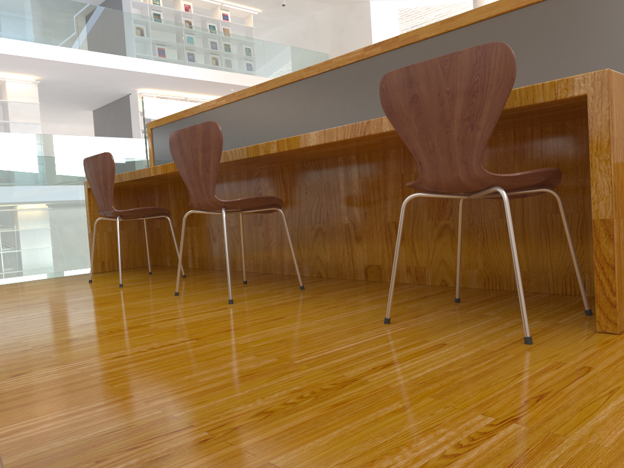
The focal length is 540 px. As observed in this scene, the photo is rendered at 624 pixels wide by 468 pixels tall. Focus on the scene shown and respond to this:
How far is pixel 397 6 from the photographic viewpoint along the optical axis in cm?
1100

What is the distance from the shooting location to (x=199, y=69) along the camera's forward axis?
9633mm

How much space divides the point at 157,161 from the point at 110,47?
19.1ft

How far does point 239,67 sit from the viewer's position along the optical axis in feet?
34.0

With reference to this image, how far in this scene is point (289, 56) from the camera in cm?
1121

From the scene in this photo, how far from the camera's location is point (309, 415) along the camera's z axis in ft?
2.87

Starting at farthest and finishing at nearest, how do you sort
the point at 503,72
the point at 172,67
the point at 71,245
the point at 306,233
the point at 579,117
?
the point at 172,67 > the point at 71,245 > the point at 306,233 > the point at 579,117 > the point at 503,72

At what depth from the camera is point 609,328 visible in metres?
1.26

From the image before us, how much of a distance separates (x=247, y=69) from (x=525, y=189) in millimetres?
9652

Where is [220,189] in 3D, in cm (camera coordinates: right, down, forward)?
(-54, -26, 319)

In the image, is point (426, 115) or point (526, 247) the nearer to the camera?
point (426, 115)

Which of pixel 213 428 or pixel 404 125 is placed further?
pixel 404 125

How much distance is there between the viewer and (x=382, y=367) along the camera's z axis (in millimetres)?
1106

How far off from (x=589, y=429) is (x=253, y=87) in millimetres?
2537

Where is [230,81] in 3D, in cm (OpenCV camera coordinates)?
(-153, -283, 1007)

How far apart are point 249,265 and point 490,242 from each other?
4.85 feet

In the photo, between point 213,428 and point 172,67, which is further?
point 172,67

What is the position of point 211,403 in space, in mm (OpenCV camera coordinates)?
(-180, 301, 962)

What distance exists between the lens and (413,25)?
10.7 m

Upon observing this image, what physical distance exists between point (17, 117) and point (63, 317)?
8.10 m

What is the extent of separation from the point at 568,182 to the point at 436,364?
95 centimetres

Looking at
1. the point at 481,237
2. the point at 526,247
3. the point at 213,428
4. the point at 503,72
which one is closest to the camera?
the point at 213,428

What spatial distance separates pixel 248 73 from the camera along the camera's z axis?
1050 centimetres
